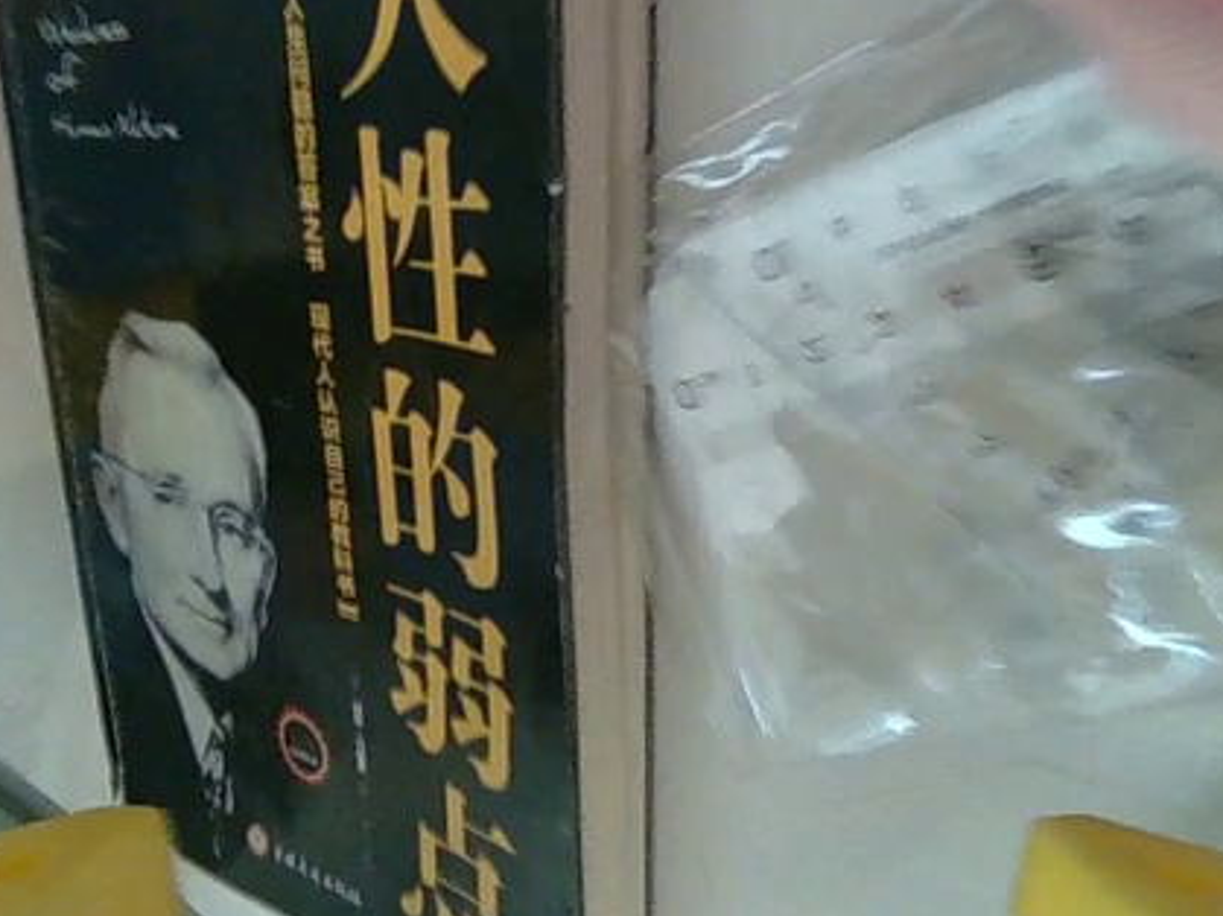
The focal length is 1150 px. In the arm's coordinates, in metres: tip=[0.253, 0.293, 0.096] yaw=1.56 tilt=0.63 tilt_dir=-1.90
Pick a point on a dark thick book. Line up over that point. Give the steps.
Dark thick book: at (325, 18)
Going straight down, the gripper lands at: (920, 576)
Offset right in the picture ~ -0.089 m
Offset up in the picture ~ 0.073 m
Picture right, in the arm's axes = (cos(yaw), sin(yaw)) = (cos(1.56), sin(1.56)) = (0.011, 1.000)
Picture up, in the arm's axes = (-sin(yaw), cos(yaw)) = (-1.000, 0.011)
Move = offset right * picture right + offset up * picture up = -0.089 * (0.011, 1.000) + 0.073 * (-1.000, 0.011) = (-0.074, -0.088) m
Goal = tip + move = (0.253, 0.293) + (-0.074, -0.088) = (0.179, 0.205) m
Length of the move = sqrt((-0.074)**2 + (-0.088)**2) = 0.115 m
Lined up before moving (within 0.02 m)? 0.115 >= 0.02, so no
